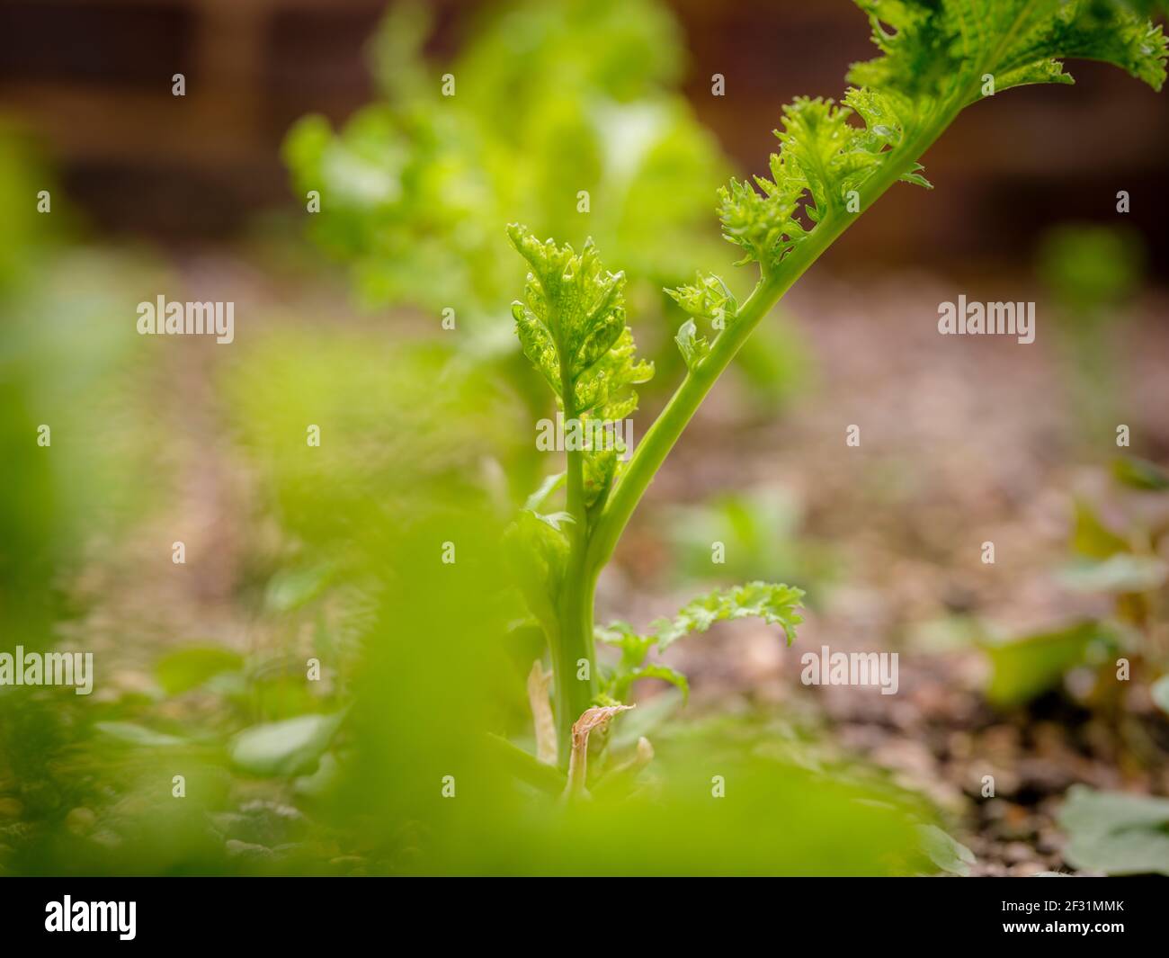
**Could you tell me the width of the leafy vegetable at <697, 620>?**
Around 2.2 centimetres

**How far is it from the leafy vegetable at <697, 620> over to the green stem at <735, 342>?**
Around 6.6 centimetres

**how long is the thing, the leafy vegetable at <697, 620>**
Around 5.2 centimetres

**Guess how far the leafy vegetable at <697, 620> is from the lens.**
Around 37.6 centimetres

**Depth estimate for the green stem at <735, 342>, please.**
Around 36.5 centimetres

